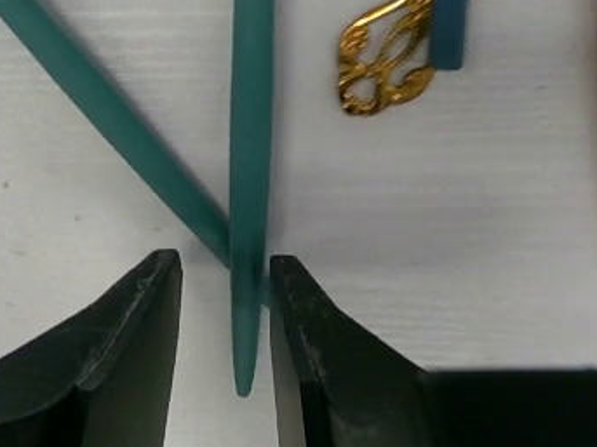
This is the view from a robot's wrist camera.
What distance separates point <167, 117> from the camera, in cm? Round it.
14 centimetres
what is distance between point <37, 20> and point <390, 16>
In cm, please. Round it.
7 centimetres
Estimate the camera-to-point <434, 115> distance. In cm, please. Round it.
15 centimetres
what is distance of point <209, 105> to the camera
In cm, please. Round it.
14 centimetres
